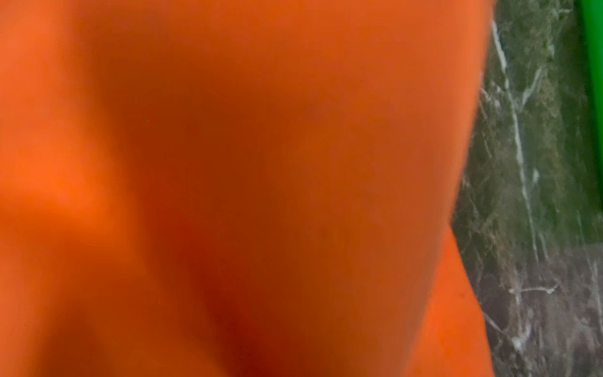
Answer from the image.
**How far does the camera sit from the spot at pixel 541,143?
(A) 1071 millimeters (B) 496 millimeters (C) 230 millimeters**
C

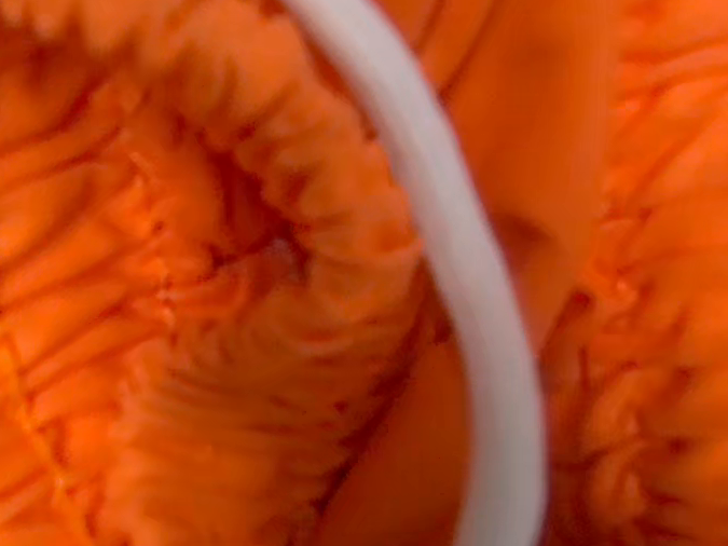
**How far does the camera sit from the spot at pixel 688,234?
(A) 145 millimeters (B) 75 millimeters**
B

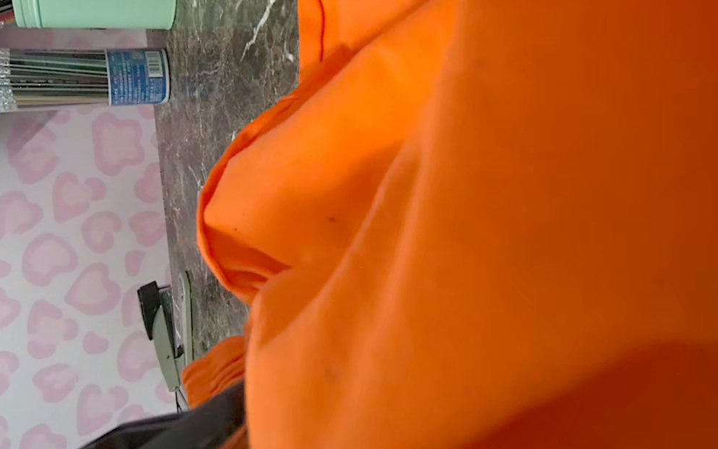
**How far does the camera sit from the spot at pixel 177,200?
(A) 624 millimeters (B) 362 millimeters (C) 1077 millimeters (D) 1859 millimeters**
A

